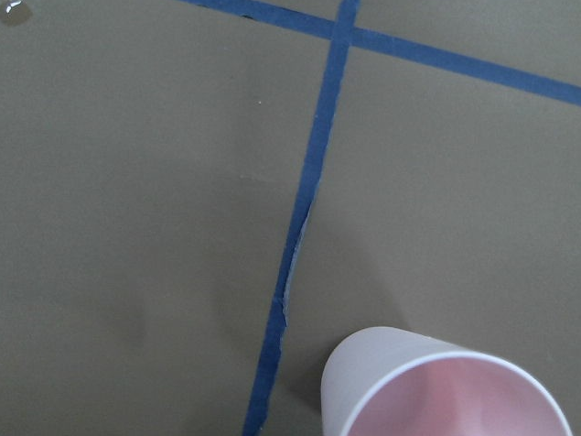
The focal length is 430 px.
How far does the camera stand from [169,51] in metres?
0.207

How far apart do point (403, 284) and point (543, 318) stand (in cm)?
7.6

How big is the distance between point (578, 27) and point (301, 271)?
0.196m

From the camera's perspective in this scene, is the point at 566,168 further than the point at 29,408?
Yes

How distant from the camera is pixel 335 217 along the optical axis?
0.211 metres

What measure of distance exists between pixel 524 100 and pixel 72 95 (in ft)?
0.742

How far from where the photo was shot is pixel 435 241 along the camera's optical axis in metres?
0.214

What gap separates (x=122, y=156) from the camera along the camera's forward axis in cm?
20.4

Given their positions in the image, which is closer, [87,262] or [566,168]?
[87,262]

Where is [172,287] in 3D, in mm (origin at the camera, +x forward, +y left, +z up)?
(204, 56, -33)

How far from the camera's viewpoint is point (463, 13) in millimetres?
220

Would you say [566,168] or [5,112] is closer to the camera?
[5,112]

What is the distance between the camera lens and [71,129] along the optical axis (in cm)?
20.2

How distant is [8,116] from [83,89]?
37 millimetres

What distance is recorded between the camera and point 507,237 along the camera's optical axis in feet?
0.713

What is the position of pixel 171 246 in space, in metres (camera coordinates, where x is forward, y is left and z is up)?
(0.204, 0.057, -0.014)

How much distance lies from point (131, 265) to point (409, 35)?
0.179 meters

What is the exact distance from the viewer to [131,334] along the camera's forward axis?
201 millimetres

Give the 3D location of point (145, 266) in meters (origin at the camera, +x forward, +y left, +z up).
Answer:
(0.203, 0.069, -0.023)

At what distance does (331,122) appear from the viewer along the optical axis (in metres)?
0.212

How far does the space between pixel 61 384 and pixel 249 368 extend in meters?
0.088
